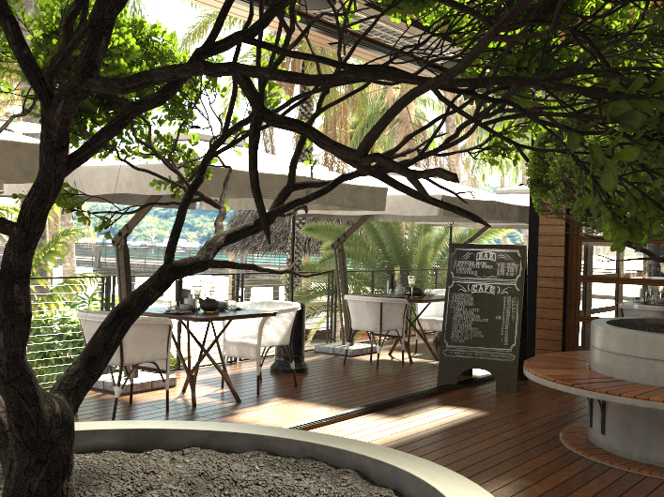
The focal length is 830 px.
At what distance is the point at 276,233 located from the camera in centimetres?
2588

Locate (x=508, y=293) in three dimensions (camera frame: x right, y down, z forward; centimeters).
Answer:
(172, 44, 805)

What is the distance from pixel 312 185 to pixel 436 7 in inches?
26.8

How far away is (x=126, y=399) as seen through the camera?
276 inches

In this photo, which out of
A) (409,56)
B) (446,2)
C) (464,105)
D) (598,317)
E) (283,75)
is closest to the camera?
(283,75)

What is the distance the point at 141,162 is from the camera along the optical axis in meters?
5.85

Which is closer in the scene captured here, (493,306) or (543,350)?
(493,306)

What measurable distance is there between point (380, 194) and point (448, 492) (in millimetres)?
5614

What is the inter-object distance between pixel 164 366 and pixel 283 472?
471 centimetres

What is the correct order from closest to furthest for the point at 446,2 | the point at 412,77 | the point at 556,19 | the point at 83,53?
1. the point at 556,19
2. the point at 412,77
3. the point at 83,53
4. the point at 446,2

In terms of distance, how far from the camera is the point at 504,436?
19.7 feet

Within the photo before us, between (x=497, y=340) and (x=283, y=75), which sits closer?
(x=283, y=75)

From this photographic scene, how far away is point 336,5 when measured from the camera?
5619mm

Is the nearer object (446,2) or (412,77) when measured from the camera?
(412,77)

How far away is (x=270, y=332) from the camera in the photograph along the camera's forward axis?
7481 mm

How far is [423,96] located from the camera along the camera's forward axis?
49072 mm

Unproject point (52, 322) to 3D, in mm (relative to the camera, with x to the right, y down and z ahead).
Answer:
(-4455, 1174, 13435)

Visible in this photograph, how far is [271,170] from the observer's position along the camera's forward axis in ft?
20.5

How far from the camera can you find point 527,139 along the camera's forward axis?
2.24 meters

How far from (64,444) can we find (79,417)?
506 centimetres

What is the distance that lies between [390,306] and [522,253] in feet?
5.43

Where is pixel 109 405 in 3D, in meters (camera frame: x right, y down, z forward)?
(-1.79, 1.26, 6.77)

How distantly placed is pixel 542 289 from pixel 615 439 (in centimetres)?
397
